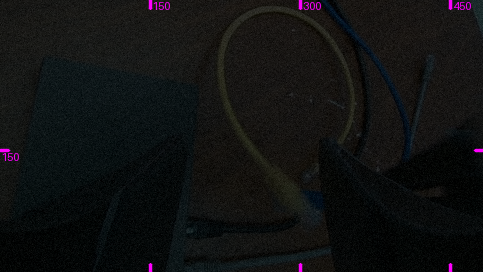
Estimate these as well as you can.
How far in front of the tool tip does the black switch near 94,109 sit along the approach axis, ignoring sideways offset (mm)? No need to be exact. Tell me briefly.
Looks like 51 millimeters.
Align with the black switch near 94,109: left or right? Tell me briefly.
The black switch near 94,109? left.
